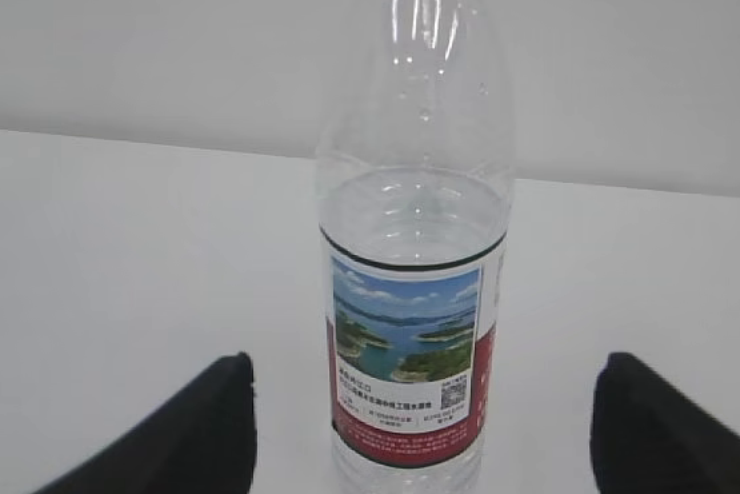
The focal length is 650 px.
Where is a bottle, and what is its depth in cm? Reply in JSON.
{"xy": [416, 151], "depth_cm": 18.8}
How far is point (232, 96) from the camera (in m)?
0.526
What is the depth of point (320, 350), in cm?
34.6
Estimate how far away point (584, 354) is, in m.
0.351
